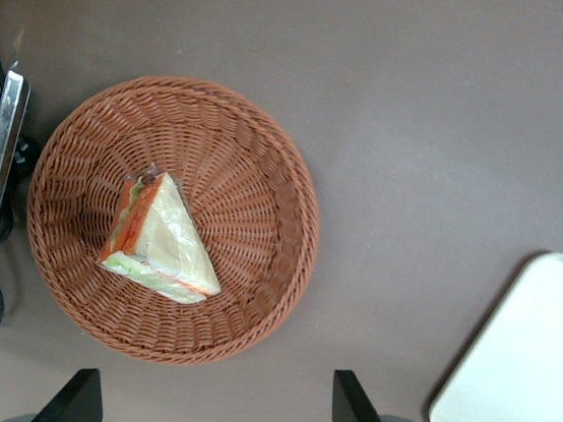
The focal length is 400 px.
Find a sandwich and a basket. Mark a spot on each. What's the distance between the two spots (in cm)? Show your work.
Sandwich: pixel (161, 244), depth ≈ 34.8 cm
Basket: pixel (257, 141), depth ≈ 38.7 cm
Offset across the image ≈ 13.3 cm
Depth offset = 38.7 - 34.8 = 3.9 cm
Total distance = √(offset across the image² + depth offset²) = √(13.3² + 3.9²) = 13.9 cm
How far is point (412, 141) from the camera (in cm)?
42.3
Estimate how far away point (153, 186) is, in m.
0.383
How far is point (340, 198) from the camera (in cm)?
43.8
